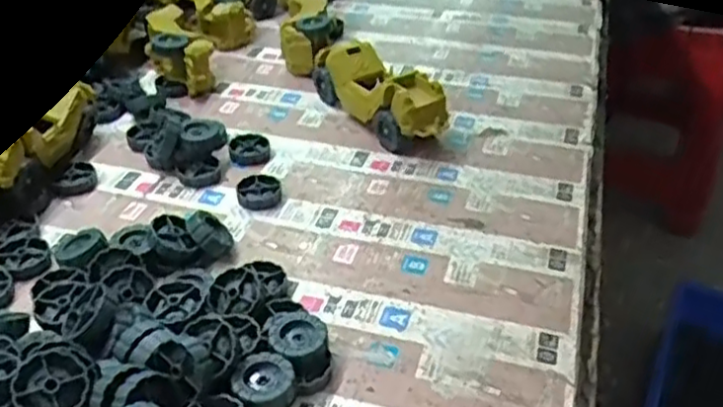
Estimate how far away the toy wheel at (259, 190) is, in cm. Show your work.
Endpoints: (236, 192), (282, 192)
True size ≈ 4.0 cm
Size in the image = 282 − 236 = 46 px
Focal length ≈ 700 px
Depth = focal length × true size ÷ size in the image = 700 × 4.0 ÷ 46 = 60.9 cm
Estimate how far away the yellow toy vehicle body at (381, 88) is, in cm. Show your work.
Endpoints: (316, 55), (448, 126)
True size ≈ 14.8 cm
Size in the image = √((448 − 316)² + (126 − 55)²) = 150 px
Depth = focal length × true size ÷ size in the image = 700 × 14.8 ÷ 150 = 69.1 cm
